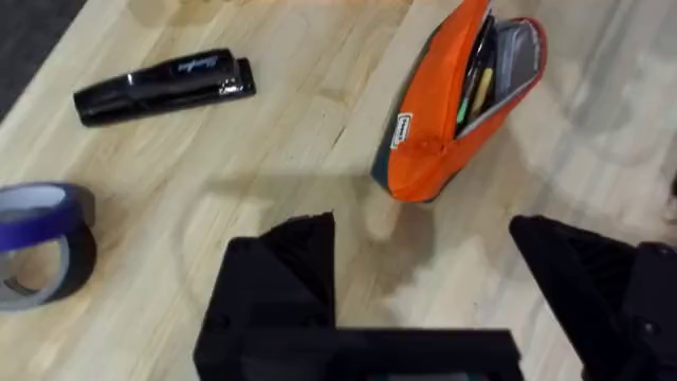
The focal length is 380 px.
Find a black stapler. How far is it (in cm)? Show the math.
Location: (164, 86)
Opposite edges: (75, 103), (250, 69)
Apparent size = √((250 - 75)² + (103 - 69)²) = 178 px
Actual size ≈ 17.3 cm
Depth = focal length × actual size / apparent size = 380 × 17.3 / 178 = 36.9 cm
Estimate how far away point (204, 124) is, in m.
0.42
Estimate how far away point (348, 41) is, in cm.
44.4
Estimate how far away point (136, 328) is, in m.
0.40
